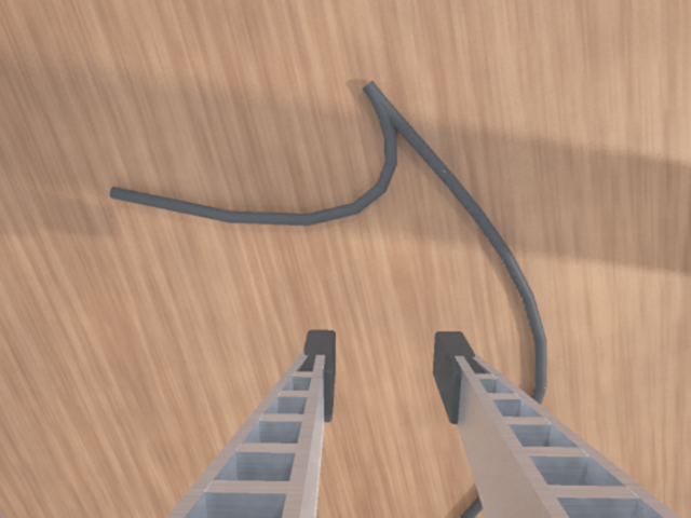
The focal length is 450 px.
> I'd like the distance from the camera to the surface at <58, 241>. [cm] Round it. Say it as you would aloud.
Twenty-two centimetres.
> Identify the one closer to the camera: the surface at <52, 424> or the surface at <640, 133>.
The surface at <640, 133>.
> Tell me how far into the scene the surface at <45, 512> sits, measured from the camera. [cm] Round it. Say it as you would aloud.
Twenty-seven centimetres.
